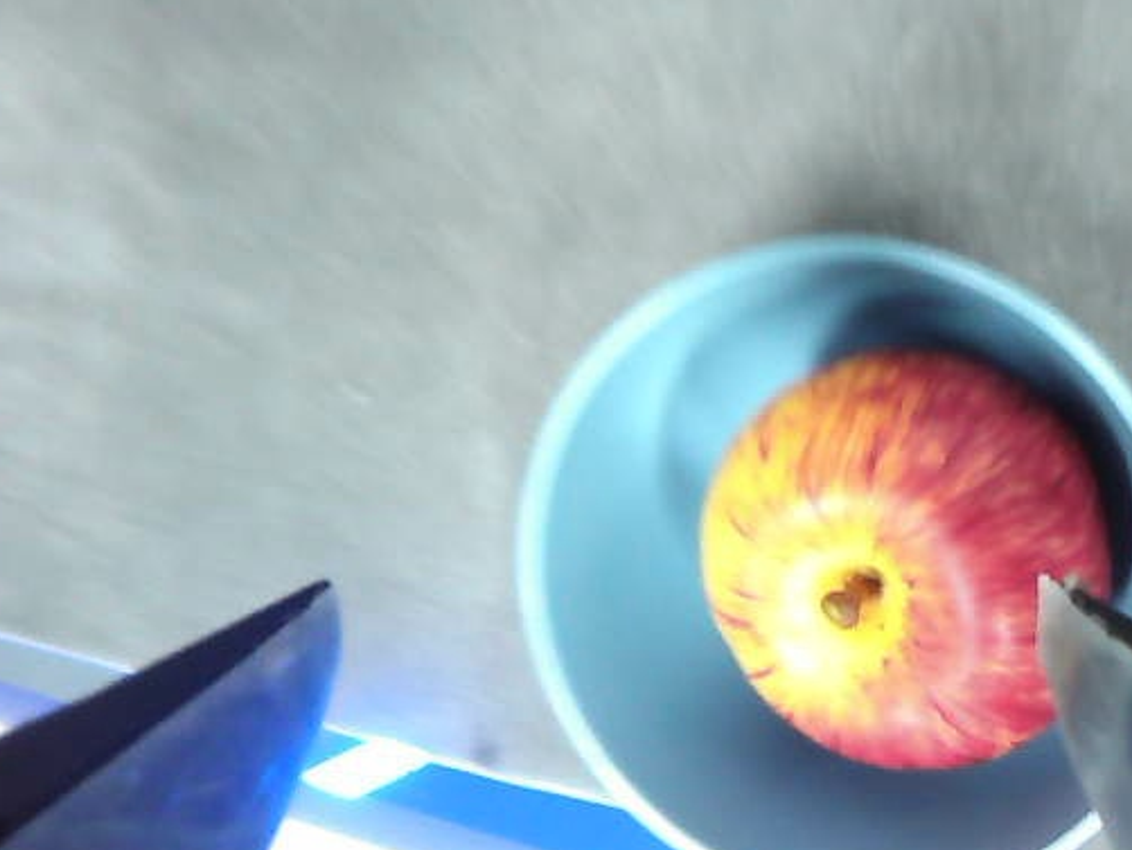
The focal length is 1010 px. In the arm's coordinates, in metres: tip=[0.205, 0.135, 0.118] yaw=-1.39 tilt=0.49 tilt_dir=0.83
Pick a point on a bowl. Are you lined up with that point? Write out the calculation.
Bowl: at (652, 697)
Going straight down, the gripper lands at: (778, 564)
Error right in the picture ≈ -0.034 m
Error up in the picture ≈ -0.034 m
Picture right, in the arm's axes = (cos(yaw), sin(yaw)) = (cos(-1.39), sin(-1.39)) = (0.180, -0.984)
Picture up, in the arm's axes = (-sin(yaw), cos(yaw)) = (0.984, 0.180)
Move = error right × picture right + error up × picture up = -0.034 × (0.180, -0.984) + (-0.034) × (0.984, 0.180) = (-0.040, 0.027) m
Goal = tip + move = (0.205, 0.135) + (-0.040, 0.027) = (0.165, 0.162) m
Distance to move = √((-0.040)² + 0.027²) = 0.048 m
Lined up (within 0.02 m)? 0.048 ≥ 0.02, so no
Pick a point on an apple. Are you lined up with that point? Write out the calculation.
Apple: at (894, 506)
Going straight down, the gripper lands at: (778, 564)
Error right in the picture ≈ 0.020 m
Error up in the picture ≈ 0.012 m
Picture right, in the arm's axes = (cos(yaw), sin(yaw)) = (cos(-1.39), sin(-1.39)) = (0.180, -0.984)
Picture up, in the arm's axes = (-sin(yaw), cos(yaw)) = (0.984, 0.180)
Move = error right × picture right + error up × picture up = 0.020 × (0.180, -0.984) + 0.012 × (0.984, 0.180) = (0.015, -0.018) m
Goal = tip + move = (0.205, 0.135) + (0.015, -0.018) = (0.220, 0.117) m
Distance to move = √(0.015² + (-0.018)²) = 0.023 m
Lined up (within 0.02 m)? 0.023 ≥ 0.02, so no
